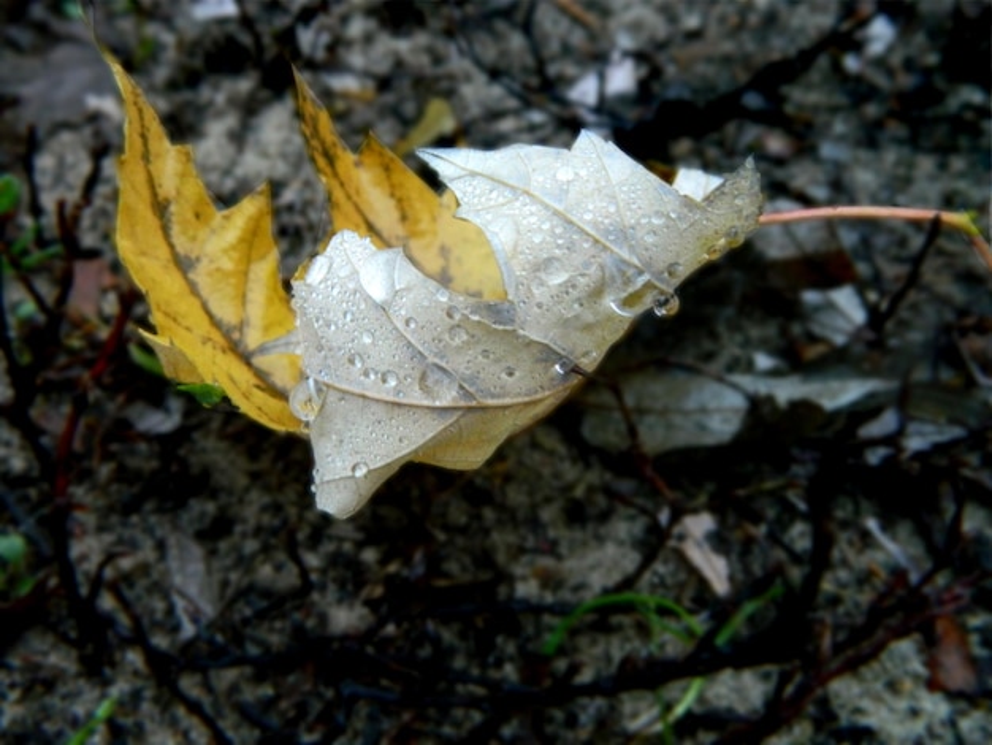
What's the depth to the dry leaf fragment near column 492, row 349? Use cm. ~17.2cm
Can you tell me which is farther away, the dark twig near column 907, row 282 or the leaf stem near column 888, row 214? the dark twig
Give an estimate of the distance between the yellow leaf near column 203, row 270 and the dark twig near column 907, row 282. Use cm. ~10.7cm
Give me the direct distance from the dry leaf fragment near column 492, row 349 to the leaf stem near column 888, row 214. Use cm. ~5.5cm
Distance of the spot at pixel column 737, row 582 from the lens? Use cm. ~21.3cm
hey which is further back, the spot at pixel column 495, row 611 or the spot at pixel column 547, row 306 the spot at pixel column 495, row 611
